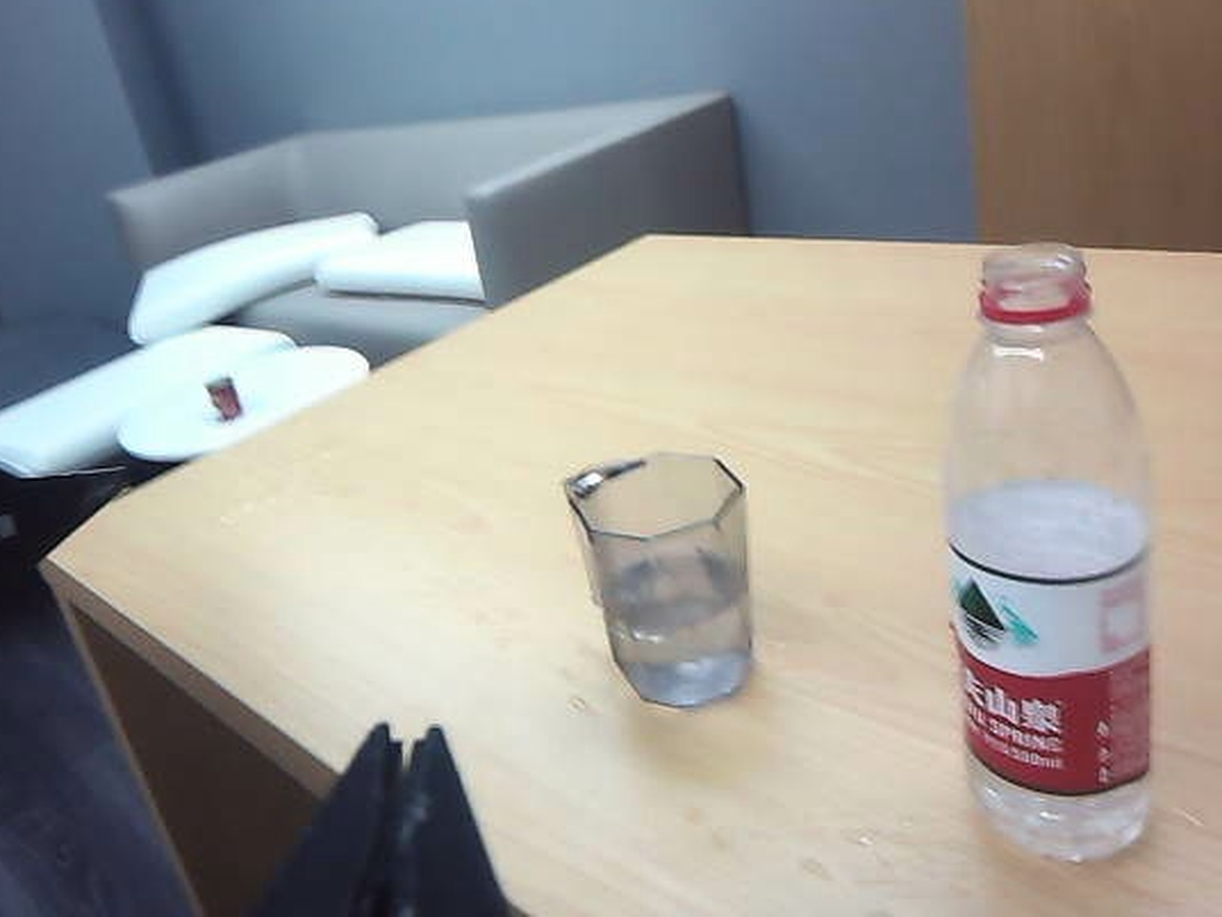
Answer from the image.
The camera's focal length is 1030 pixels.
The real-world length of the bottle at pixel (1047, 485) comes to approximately 22.5 centimeters.
